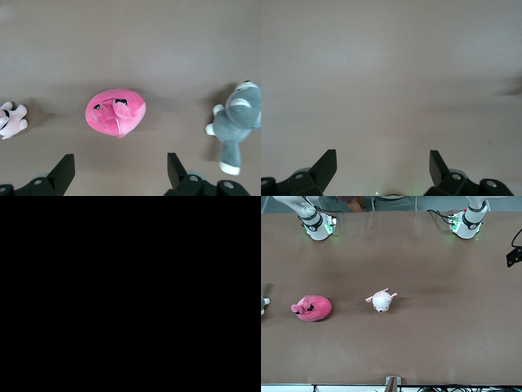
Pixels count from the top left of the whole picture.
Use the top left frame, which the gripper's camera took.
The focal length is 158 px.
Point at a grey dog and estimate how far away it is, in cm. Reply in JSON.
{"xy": [236, 127], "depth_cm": 44.8}
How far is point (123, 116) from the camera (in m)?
0.380
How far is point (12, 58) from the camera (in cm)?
57.7
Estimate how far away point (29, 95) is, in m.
0.595
